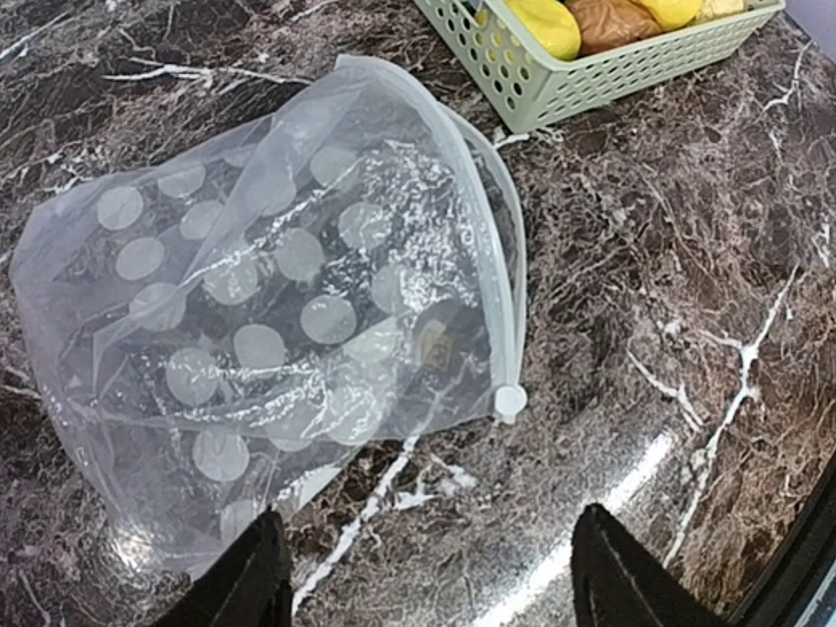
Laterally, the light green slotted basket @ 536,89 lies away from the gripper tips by 63mm right.
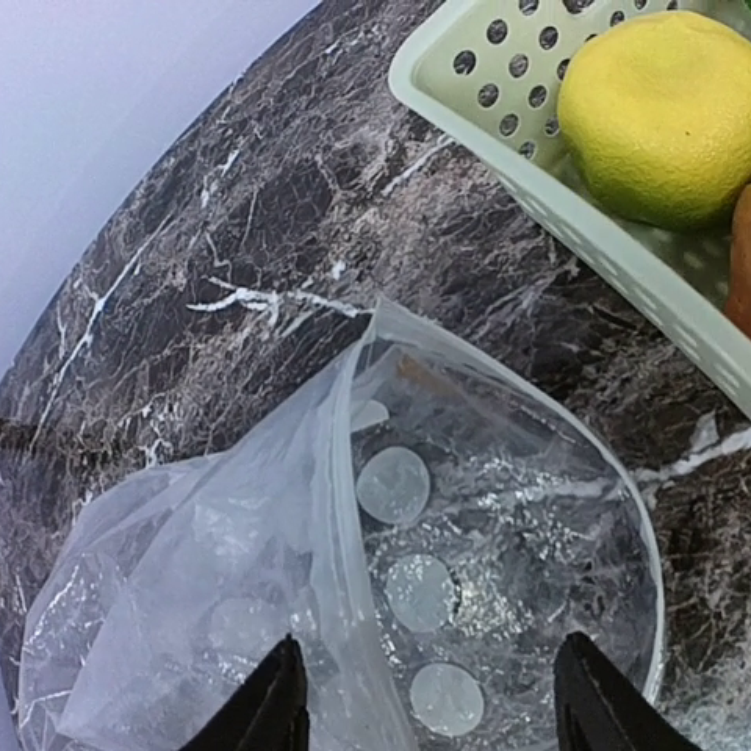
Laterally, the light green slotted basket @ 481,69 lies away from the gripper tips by 15mm right.
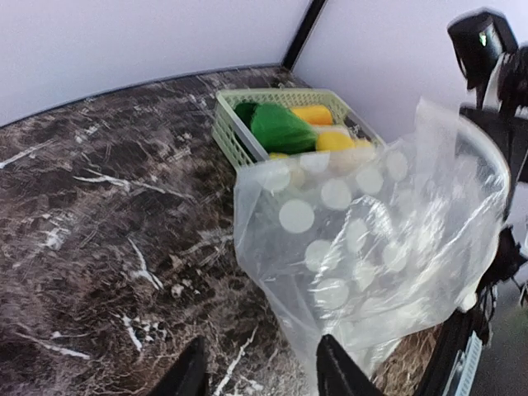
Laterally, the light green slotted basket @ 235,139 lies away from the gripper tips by 36mm left.
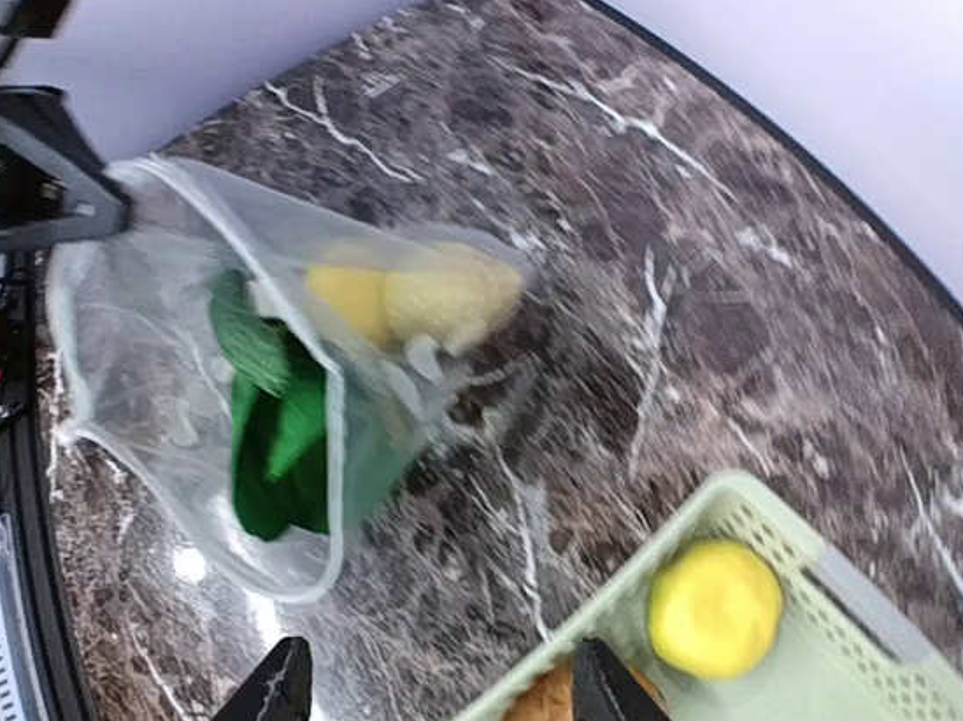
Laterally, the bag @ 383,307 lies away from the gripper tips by 37mm left.
